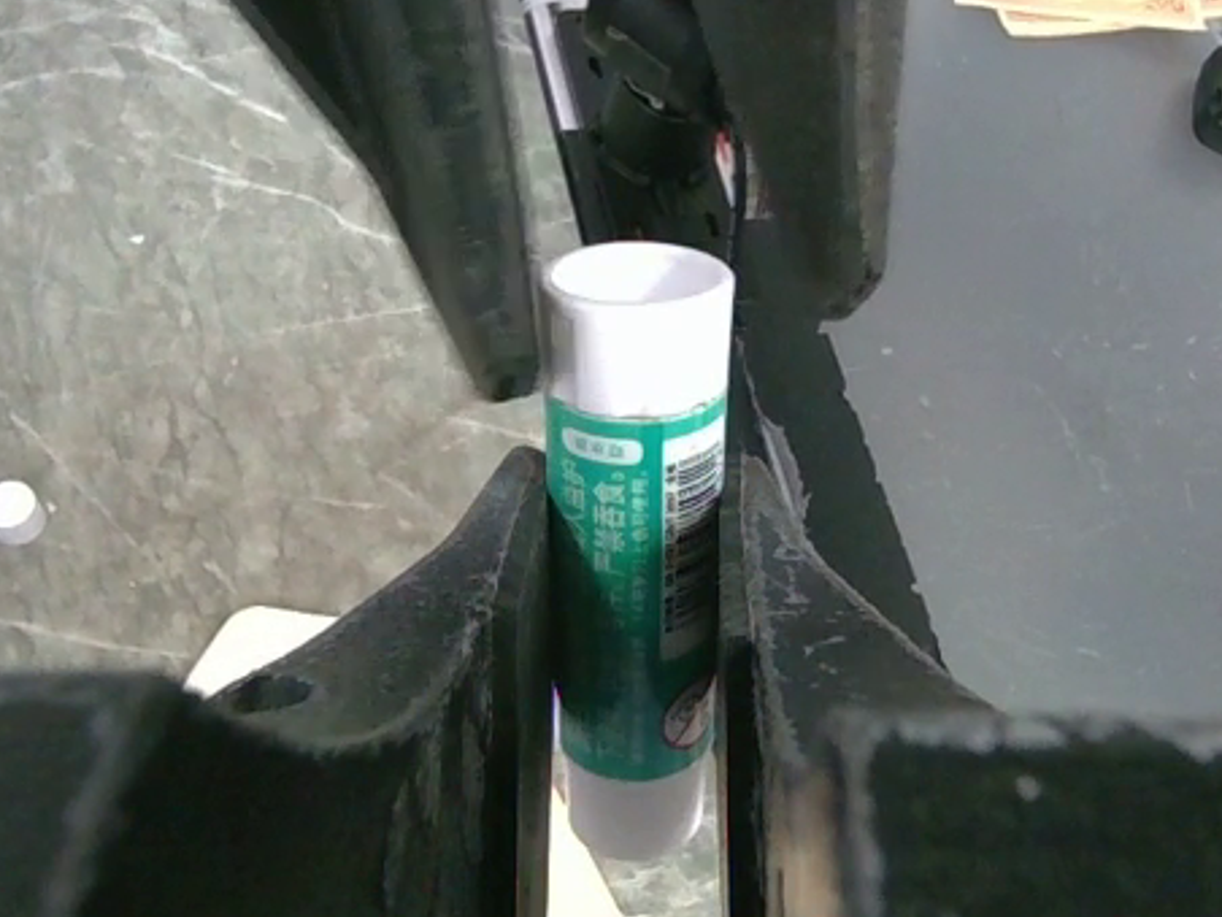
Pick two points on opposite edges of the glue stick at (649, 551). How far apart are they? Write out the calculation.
True span ≈ 1.5 cm
Edge pixels: (555, 551), (715, 551)
Apparent span = 715 - 555 = 160 px
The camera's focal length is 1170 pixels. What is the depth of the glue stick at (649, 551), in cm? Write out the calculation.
Depth = focal length × true span / apparent span = 1170 × 1.5 / 160 = 11.0 cm
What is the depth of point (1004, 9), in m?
0.792
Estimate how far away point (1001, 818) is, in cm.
3.2
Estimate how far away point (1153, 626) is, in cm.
58.8
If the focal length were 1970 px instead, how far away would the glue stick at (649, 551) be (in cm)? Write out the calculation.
Depth = focal length × true span / apparent span = 1970 × 1.5 / 160 = 18.5 cm
